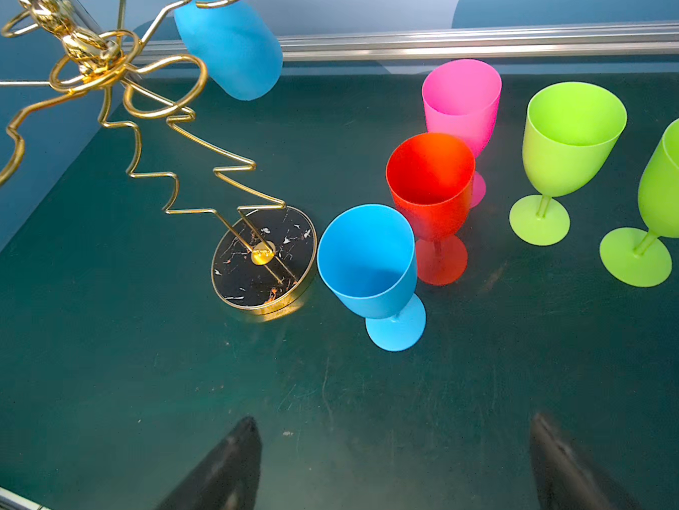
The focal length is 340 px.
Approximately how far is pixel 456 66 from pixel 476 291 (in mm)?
247

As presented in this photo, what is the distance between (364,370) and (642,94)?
56.5 centimetres

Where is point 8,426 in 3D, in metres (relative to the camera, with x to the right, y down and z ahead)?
(-0.418, 0.205, 0.515)

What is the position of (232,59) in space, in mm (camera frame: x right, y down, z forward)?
(-102, -179, 342)

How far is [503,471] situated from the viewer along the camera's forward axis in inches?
12.49

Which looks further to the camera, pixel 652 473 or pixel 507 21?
pixel 507 21

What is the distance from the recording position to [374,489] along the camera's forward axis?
13.66 inches

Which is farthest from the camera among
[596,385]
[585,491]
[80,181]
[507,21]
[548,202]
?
[80,181]

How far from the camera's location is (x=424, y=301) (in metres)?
0.42

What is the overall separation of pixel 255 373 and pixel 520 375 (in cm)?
31.1

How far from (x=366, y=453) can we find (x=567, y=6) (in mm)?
644

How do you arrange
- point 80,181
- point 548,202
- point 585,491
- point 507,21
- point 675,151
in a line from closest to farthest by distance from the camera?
point 585,491, point 675,151, point 548,202, point 507,21, point 80,181

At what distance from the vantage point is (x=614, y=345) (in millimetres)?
329

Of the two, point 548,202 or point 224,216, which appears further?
point 224,216

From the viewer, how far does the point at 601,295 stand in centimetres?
35.4

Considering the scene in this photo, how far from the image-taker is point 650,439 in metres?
0.29

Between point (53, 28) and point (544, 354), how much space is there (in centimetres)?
48.4

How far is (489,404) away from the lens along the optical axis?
345 mm

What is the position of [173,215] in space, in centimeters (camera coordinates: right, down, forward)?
(-27.2, -6.5, 61.3)

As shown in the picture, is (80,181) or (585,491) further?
(80,181)

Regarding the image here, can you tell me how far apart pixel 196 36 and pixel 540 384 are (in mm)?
468

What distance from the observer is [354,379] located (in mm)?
401

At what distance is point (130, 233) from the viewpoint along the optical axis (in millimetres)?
622
